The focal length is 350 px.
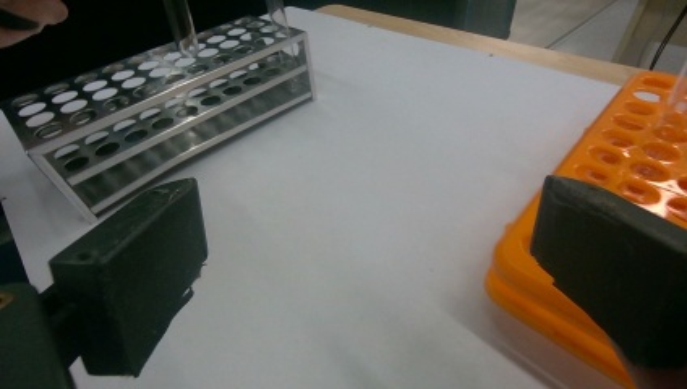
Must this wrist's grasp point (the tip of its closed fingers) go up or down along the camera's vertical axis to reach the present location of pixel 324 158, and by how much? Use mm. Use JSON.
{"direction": "up", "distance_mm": 39}

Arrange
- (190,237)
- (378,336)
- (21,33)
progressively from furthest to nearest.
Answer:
(21,33) → (378,336) → (190,237)

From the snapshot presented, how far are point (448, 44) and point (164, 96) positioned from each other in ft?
1.179

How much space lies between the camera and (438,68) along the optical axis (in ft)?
1.368

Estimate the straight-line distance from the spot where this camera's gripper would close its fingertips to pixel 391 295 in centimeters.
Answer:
11.3

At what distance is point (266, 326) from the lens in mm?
203

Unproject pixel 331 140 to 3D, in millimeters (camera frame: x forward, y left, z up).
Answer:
(331, 11, 51)

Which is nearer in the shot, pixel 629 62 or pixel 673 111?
pixel 673 111

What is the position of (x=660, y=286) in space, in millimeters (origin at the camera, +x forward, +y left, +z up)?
(60, -55, -16)

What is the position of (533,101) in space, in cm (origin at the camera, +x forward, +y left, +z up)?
(34.9, -19.0, 9.3)

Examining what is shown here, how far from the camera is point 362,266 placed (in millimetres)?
227

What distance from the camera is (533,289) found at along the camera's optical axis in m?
0.158

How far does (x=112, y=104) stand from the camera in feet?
0.876

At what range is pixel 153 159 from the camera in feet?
0.974

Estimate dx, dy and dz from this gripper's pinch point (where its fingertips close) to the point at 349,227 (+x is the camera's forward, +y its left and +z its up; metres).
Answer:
(0.139, 0.004, -0.017)

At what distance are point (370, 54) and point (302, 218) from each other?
293mm

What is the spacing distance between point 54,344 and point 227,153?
0.296 meters

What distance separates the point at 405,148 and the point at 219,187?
0.164m

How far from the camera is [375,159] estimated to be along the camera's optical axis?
0.304m

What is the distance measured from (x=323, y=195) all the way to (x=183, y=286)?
0.202 meters

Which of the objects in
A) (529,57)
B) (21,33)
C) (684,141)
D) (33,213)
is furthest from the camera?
(529,57)

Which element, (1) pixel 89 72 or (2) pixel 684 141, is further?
(1) pixel 89 72

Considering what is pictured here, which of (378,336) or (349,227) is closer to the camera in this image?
(378,336)

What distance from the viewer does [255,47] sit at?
1.056 feet

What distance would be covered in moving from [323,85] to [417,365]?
0.323m

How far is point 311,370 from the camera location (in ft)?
0.599

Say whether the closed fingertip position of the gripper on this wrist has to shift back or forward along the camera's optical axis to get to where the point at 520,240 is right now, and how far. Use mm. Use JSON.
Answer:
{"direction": "forward", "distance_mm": 60}
